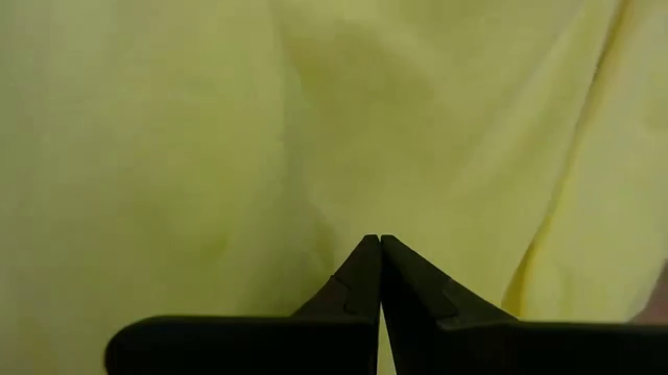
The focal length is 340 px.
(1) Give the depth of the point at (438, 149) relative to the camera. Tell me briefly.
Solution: About 15.6 centimeters from the camera.
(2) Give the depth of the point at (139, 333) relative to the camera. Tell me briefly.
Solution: About 3.5 centimeters from the camera.
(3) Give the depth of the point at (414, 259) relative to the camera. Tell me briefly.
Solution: About 8.3 centimeters from the camera.
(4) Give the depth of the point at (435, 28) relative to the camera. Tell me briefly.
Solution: About 15.4 centimeters from the camera.
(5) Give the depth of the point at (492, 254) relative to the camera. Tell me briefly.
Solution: About 16.2 centimeters from the camera.
